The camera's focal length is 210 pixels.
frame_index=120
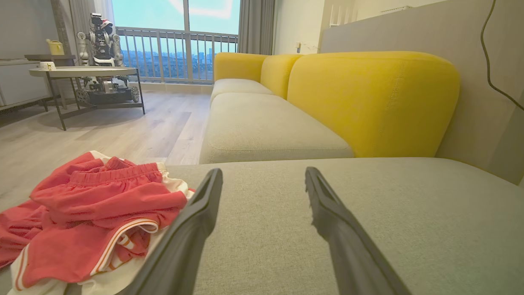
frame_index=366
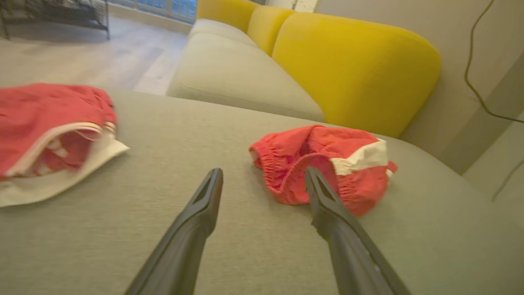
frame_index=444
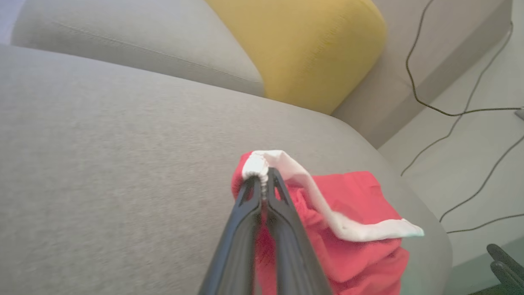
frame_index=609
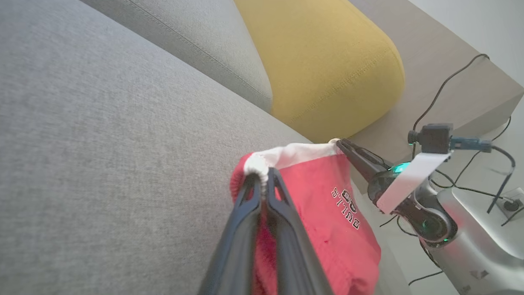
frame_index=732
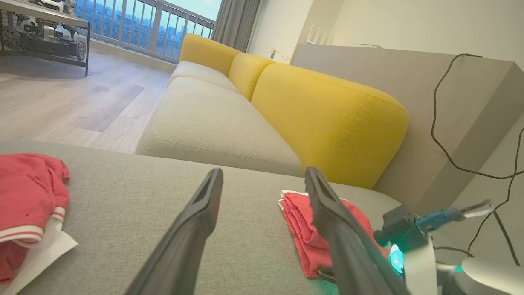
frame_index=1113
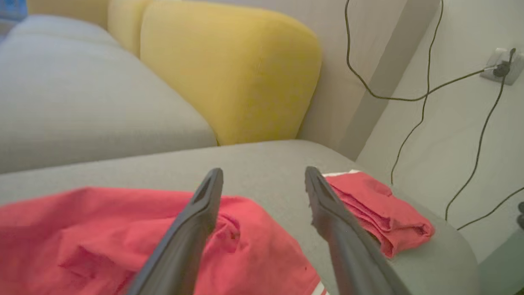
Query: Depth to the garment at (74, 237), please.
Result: 0.16 meters
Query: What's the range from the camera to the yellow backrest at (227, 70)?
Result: 0.61 meters
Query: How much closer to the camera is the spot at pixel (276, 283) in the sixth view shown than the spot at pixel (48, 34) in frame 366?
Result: 1.37 meters
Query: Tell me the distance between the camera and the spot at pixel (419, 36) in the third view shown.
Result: 0.63 meters
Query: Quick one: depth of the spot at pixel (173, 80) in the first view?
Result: 3.61 meters
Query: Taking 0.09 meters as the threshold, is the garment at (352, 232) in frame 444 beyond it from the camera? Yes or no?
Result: yes
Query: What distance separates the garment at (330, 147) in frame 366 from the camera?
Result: 0.27 meters
